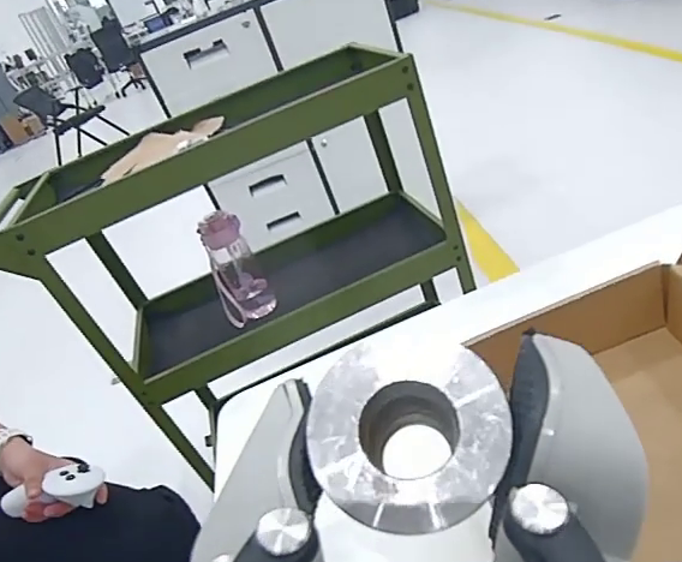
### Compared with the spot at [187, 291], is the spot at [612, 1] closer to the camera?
No.

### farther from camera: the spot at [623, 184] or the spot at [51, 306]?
Looks like the spot at [51, 306].

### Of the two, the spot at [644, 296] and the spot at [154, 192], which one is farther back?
That's the spot at [154, 192].

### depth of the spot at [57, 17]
Around 19.5 feet.

